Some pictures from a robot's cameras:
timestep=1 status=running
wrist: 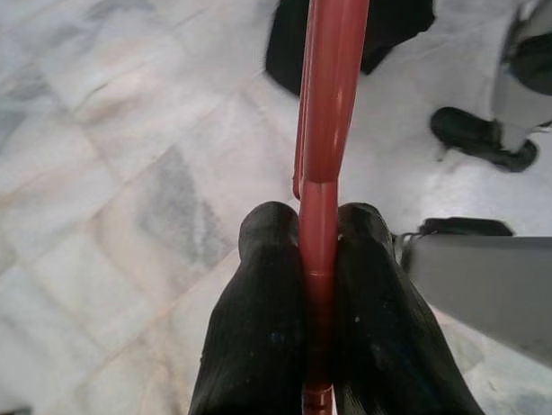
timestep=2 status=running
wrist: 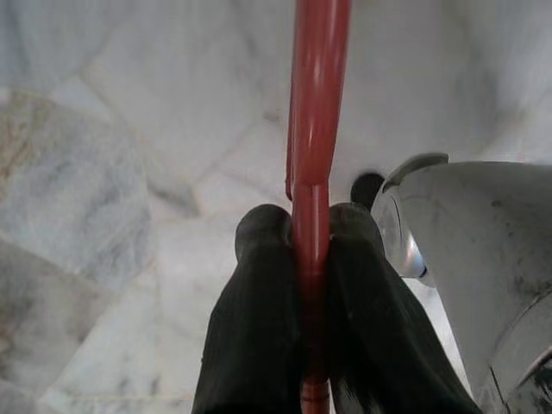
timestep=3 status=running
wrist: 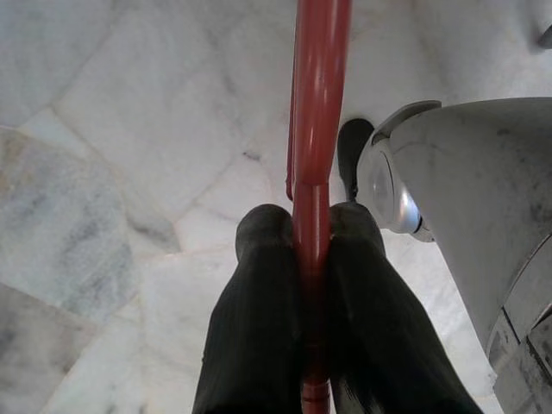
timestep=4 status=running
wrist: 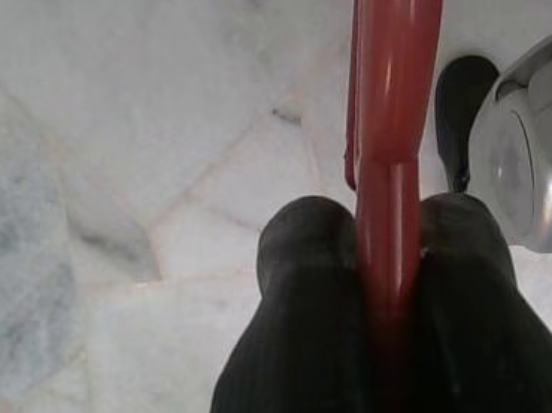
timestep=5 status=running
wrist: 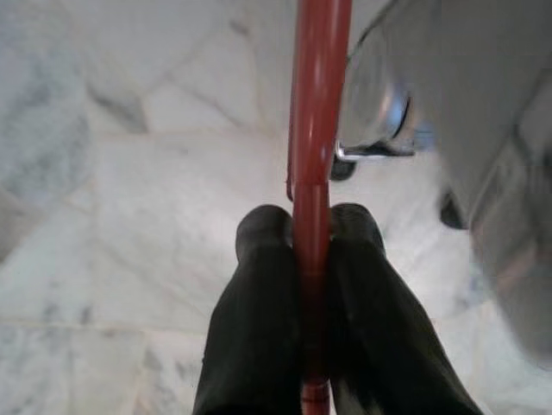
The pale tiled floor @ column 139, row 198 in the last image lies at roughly 62.6 centimetres from the camera.
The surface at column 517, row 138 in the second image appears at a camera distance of 56.4 centimetres.
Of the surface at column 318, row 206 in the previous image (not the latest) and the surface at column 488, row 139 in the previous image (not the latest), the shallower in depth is the surface at column 318, row 206 in the previous image (not the latest).
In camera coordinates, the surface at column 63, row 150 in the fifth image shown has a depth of 60.4 centimetres.
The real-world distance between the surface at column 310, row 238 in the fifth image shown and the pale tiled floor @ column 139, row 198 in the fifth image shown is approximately 61.2 centimetres.
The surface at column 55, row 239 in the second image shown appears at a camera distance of 70.6 centimetres.
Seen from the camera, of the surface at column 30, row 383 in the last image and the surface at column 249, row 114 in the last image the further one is the surface at column 30, row 383 in the last image.
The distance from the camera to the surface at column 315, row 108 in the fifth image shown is 6.6 centimetres.
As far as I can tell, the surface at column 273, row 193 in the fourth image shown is 62.8 centimetres from the camera.
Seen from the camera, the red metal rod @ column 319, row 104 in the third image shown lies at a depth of 6.5 centimetres.
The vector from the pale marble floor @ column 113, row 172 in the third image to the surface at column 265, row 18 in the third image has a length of 37.8 centimetres.
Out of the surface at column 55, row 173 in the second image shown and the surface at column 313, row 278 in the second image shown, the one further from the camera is the surface at column 55, row 173 in the second image shown.
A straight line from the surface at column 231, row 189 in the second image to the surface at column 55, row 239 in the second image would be 38.8 centimetres long.
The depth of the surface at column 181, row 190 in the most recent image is 61.9 centimetres.
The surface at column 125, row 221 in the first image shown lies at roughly 72.3 centimetres from the camera.
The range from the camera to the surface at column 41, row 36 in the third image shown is 58.7 centimetres.
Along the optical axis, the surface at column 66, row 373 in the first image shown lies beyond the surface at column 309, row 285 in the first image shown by 64.7 centimetres.
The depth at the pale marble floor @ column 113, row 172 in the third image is 63.7 centimetres.
